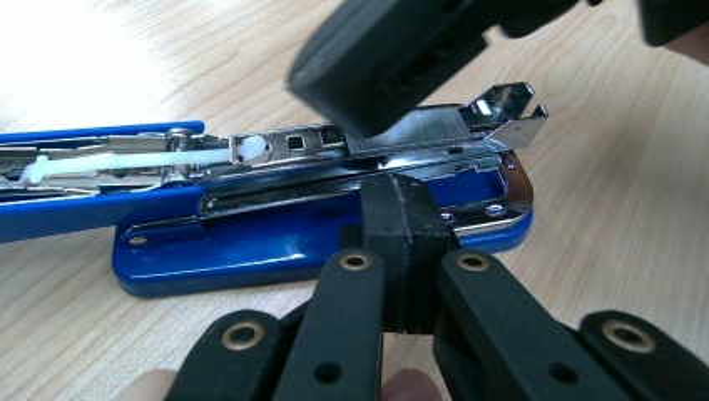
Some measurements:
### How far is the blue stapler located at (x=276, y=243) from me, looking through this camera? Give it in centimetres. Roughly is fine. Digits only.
11

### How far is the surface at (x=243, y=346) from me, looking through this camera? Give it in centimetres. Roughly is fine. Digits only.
4

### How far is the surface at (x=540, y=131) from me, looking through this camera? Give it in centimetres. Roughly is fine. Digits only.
16

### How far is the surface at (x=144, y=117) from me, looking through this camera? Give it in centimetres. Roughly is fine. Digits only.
15

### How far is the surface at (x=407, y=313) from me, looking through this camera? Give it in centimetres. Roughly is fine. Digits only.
7

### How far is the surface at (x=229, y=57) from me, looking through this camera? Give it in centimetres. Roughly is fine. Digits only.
17

